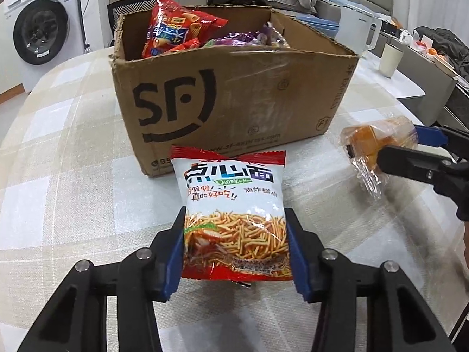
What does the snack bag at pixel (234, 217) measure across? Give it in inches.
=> 2.0 inches
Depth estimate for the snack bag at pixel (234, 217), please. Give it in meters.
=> 0.103 meters
